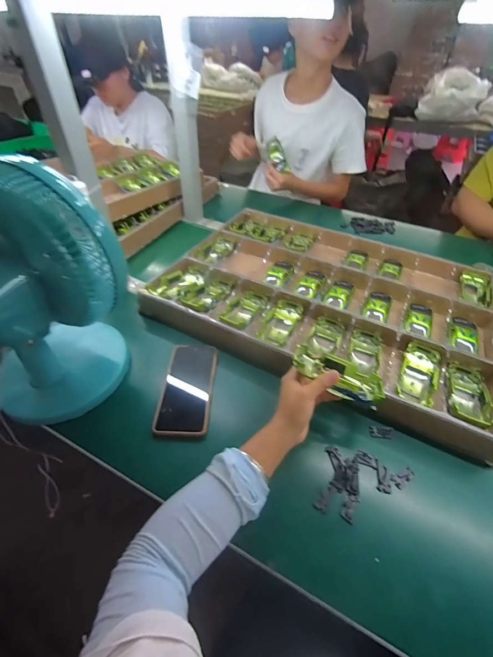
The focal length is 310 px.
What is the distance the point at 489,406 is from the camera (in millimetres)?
452

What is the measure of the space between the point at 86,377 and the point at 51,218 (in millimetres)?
272

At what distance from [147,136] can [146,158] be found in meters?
0.29

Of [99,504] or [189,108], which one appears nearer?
[189,108]

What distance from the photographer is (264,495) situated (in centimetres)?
38.5

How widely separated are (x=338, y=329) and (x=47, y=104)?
2.017 feet

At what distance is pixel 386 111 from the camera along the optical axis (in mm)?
1907

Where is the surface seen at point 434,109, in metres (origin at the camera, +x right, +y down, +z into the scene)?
(1.044, -1.219, 1.622)

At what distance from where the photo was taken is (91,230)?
0.36m

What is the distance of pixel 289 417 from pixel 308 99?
39.39 inches

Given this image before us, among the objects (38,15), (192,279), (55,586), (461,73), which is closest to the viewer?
(38,15)

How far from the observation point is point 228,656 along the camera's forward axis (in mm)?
466

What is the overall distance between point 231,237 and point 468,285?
1.897 ft

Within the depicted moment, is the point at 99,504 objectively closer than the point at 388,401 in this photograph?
No

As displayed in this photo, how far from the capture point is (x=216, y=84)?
7.324 ft

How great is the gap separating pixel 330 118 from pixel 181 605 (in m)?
1.18

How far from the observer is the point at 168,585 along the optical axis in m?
0.31

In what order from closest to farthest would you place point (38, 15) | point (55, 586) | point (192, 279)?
point (38, 15), point (192, 279), point (55, 586)

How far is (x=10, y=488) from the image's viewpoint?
132.2 centimetres

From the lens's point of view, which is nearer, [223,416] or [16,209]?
[16,209]

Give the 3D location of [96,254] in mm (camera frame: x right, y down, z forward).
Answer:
(-183, -92, 376)

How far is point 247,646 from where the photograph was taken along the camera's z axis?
476 mm

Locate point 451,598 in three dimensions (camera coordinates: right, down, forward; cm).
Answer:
(34.5, 44.9, 54.4)
